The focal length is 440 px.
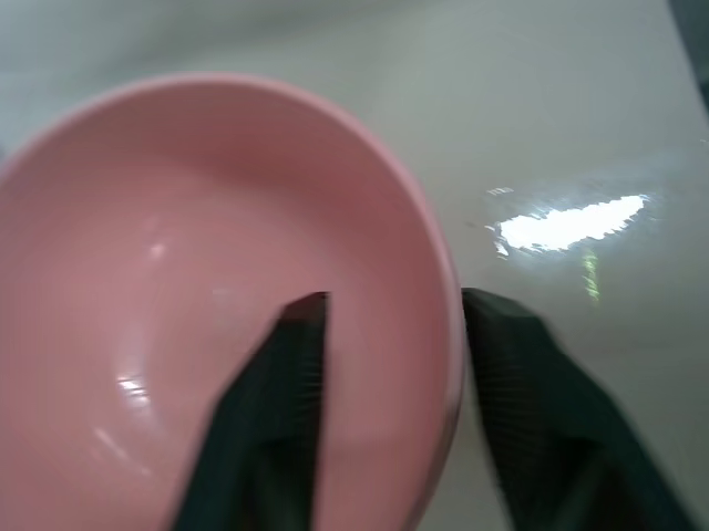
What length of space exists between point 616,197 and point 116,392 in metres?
0.184

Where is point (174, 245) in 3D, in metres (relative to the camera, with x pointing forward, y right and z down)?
(0.148, -0.061, -0.008)

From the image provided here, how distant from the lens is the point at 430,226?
0.095 meters

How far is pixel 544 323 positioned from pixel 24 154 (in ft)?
0.461

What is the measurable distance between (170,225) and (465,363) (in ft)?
0.357

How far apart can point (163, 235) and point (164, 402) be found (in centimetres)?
5.6

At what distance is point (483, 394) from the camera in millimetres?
81

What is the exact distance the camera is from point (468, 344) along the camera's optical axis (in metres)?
0.084

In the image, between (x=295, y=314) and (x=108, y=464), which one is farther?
(x=108, y=464)

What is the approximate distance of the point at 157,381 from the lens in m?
0.146

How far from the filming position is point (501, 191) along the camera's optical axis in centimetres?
15.9

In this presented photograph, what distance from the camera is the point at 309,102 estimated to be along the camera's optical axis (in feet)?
0.338

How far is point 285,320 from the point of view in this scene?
0.080 metres

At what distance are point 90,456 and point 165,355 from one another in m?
0.038

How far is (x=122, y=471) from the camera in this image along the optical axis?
5.42 inches

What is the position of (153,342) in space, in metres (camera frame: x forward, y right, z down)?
(0.148, -0.068, 0.026)

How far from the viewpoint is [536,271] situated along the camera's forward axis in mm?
151

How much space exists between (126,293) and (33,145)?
53mm

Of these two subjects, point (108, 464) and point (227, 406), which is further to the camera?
point (108, 464)

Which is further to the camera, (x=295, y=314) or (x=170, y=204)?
(x=170, y=204)

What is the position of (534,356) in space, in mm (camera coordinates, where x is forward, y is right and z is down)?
(71, 29, 15)
